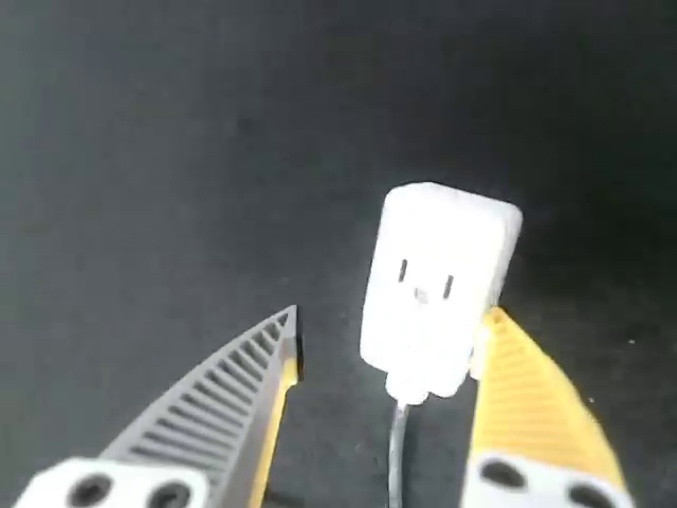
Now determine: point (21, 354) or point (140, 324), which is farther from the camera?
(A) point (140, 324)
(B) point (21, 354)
B
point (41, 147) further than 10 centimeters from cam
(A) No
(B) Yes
B
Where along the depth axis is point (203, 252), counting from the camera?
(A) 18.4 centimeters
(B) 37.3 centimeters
A
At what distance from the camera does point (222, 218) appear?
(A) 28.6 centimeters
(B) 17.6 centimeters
B
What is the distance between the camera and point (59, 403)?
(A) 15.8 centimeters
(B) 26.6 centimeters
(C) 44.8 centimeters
B
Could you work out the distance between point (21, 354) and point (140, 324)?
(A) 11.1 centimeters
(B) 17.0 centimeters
A
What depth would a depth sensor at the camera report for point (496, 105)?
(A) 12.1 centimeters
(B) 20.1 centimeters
A
